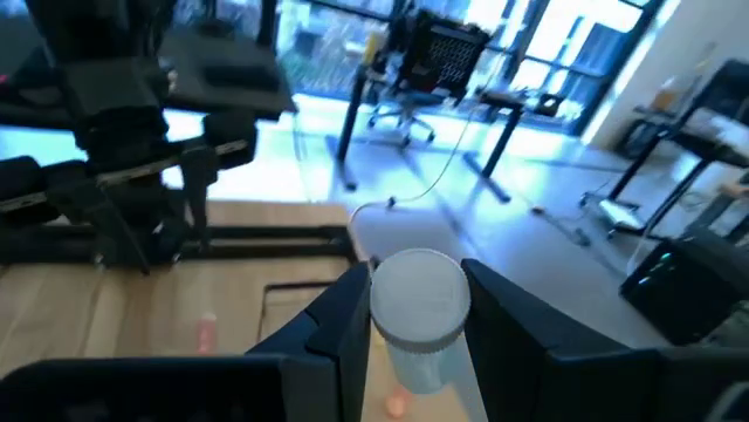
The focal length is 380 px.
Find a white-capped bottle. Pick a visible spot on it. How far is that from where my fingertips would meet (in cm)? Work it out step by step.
Where the fingertips would meet: pixel (419, 275), depth ≈ 10.9 cm
White-capped bottle: pixel (420, 317), depth ≈ 9.2 cm
Forward = object depth - fingertip depth = 9.2 - 10.9 = -1.7 cm
Right of the fingertips ≈ -0.1 cm
Down from the fingertips ≈ 0.7 cm
Distance = √(forward² + right² + down²) = √((-1.7)² + (-0.1)² + 0.7²) = 1.8 cm
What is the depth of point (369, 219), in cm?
241.5
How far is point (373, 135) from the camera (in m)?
3.466
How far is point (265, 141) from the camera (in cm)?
281.8
